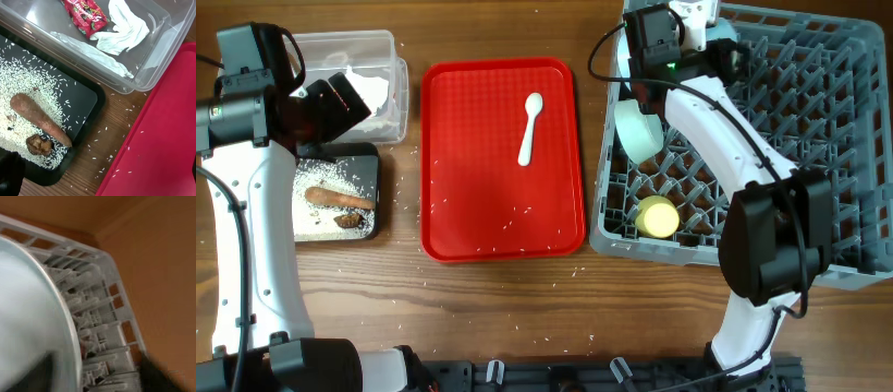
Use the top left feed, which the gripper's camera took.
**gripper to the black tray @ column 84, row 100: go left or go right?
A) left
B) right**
A)

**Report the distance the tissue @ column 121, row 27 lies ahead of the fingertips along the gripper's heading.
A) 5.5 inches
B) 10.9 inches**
B)

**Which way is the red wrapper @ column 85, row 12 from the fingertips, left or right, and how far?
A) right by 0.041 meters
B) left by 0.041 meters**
B)

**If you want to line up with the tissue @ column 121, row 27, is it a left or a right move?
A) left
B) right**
B)

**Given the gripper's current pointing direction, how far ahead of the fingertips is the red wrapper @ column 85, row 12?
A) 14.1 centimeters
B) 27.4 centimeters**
B)

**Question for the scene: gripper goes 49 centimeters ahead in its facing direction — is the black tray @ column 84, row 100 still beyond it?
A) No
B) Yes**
A)

